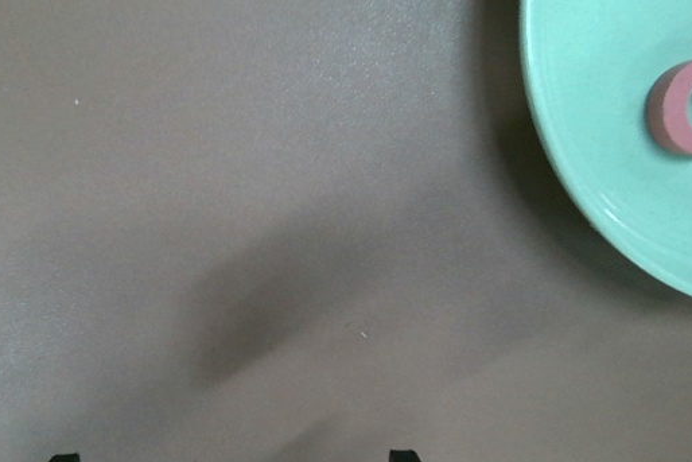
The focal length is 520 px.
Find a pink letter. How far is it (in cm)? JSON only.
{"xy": [676, 108], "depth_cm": 17.1}
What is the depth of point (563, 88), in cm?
17.1
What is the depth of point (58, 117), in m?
0.18
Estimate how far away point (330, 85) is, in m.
0.18
